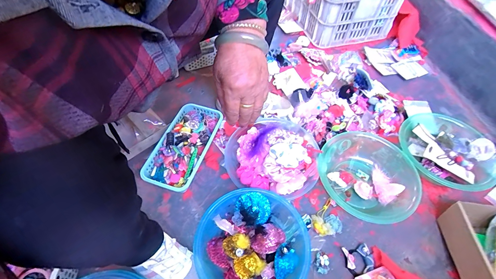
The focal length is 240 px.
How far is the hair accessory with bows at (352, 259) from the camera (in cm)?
53.5
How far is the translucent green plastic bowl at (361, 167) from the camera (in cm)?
61.9
